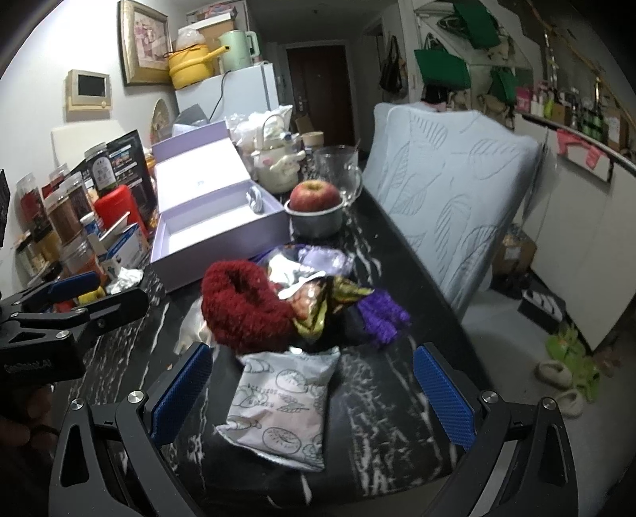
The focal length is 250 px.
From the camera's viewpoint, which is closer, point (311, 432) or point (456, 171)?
point (311, 432)

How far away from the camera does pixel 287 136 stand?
1.613ft

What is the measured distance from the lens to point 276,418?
0.15 meters

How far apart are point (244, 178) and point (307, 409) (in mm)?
500

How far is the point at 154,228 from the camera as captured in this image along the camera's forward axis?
0.51m

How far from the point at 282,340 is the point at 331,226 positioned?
21.9 cm

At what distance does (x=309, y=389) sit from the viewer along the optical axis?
0.17 m

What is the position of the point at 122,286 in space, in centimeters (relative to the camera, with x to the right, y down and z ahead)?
(-34.2, 2.7, 34.1)

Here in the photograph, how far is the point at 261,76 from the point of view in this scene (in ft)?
2.90

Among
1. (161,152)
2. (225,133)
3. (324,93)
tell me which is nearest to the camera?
(161,152)

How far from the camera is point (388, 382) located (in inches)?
7.81

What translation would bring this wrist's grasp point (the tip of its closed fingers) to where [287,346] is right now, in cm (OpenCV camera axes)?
(-2.3, 2.7, 7.2)

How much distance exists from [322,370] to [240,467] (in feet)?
0.37

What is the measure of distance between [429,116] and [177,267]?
0.62m

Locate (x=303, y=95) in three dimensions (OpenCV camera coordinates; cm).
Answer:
(-14.4, -276.9, 312.8)

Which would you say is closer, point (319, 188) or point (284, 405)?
point (284, 405)

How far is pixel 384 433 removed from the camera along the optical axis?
0.16 metres

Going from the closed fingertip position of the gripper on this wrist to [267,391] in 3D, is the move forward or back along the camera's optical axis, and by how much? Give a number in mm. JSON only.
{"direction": "forward", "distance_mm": 39}

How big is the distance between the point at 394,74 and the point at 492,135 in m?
2.05

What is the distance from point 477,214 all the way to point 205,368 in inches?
16.71

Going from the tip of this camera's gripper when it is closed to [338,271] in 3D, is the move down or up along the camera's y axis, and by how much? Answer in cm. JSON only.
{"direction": "up", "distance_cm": 3.7}

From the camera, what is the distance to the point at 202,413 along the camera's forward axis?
0.616 ft

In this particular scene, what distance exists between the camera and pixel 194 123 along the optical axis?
634 mm

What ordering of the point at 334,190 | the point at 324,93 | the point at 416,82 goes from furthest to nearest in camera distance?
the point at 324,93 → the point at 416,82 → the point at 334,190

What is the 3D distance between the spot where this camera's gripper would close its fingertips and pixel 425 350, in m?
0.06

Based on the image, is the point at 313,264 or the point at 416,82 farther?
the point at 416,82

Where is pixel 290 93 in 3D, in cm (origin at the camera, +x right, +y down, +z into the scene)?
(-35.3, -277.8, 307.5)
